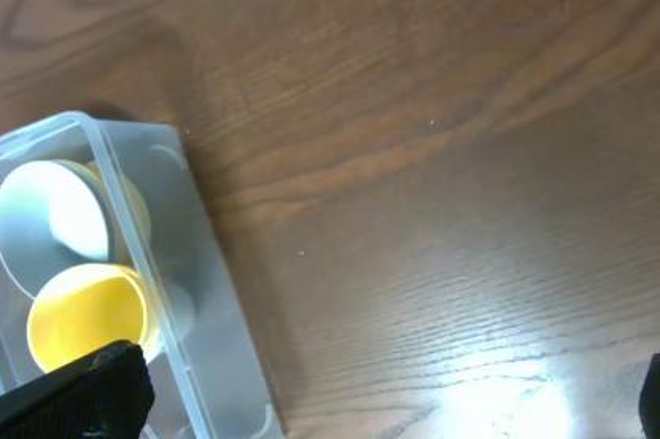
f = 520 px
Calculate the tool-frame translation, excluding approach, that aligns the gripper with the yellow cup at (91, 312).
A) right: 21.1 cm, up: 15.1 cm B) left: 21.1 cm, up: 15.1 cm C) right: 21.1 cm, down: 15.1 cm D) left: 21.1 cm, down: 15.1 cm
D)

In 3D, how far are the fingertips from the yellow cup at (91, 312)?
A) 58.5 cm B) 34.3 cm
B)

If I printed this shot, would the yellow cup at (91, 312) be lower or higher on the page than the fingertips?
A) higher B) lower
A)

